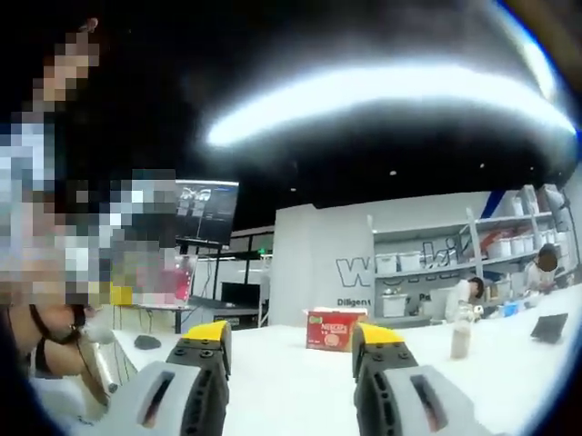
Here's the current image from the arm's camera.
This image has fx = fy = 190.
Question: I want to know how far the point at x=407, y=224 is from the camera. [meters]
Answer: Around 2.672 meters.

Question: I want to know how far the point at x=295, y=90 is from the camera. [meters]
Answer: Around 1.325 meters.

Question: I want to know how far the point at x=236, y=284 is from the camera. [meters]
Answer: Around 3.950 meters.

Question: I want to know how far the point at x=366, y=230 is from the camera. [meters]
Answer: Around 2.966 meters.

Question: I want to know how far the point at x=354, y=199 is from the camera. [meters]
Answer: Around 3.073 meters.

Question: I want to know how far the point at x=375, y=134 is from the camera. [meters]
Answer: Around 1.856 meters.

